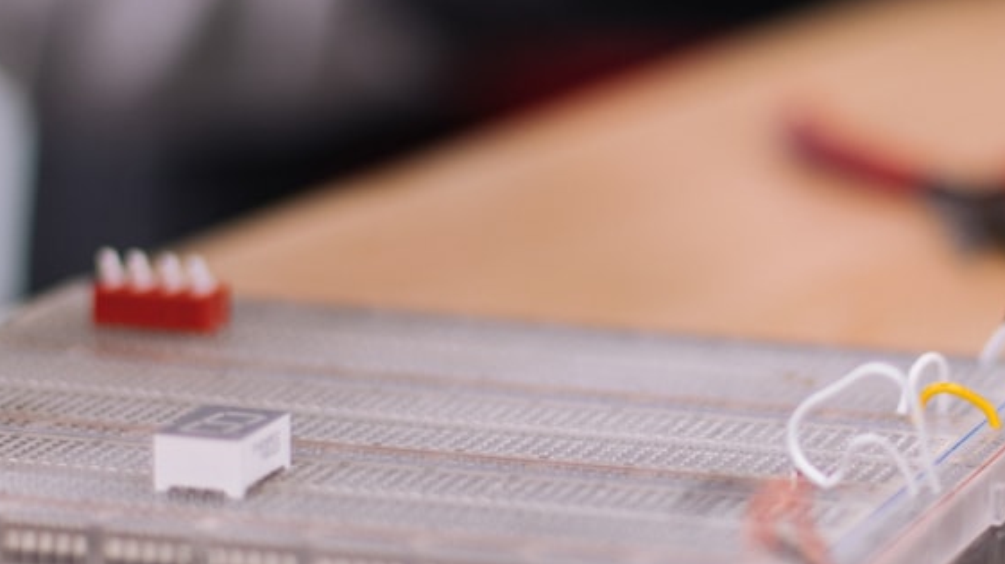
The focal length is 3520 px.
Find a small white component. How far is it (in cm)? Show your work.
Position in the image: (223, 450)
Edge pixels: (151, 462), (292, 437)
Size in pixels = sqrt((292 - 151)^2 + (462 - 437)^2) = 143 px
True size ≈ 2.5 cm
Distance = focal length * true size / size in pixels = 3520 * 2.5 / 143 = 61.5 cm
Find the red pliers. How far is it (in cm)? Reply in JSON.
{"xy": [950, 196], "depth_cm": 88.6}
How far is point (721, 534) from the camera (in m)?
0.58
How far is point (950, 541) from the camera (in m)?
0.60
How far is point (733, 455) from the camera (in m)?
0.62
